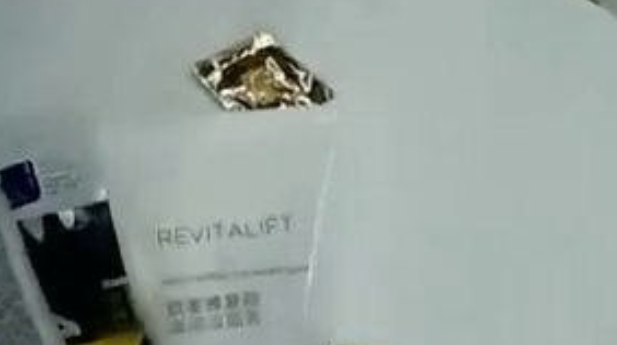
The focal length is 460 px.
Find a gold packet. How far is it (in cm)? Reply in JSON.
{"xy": [261, 73], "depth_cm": 27.1}
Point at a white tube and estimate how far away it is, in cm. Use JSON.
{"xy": [219, 256], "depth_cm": 10.6}
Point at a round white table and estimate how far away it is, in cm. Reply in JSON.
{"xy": [534, 193], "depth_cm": 27.6}
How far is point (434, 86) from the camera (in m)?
0.30
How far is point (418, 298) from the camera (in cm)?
22.0
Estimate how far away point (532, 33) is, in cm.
38.2
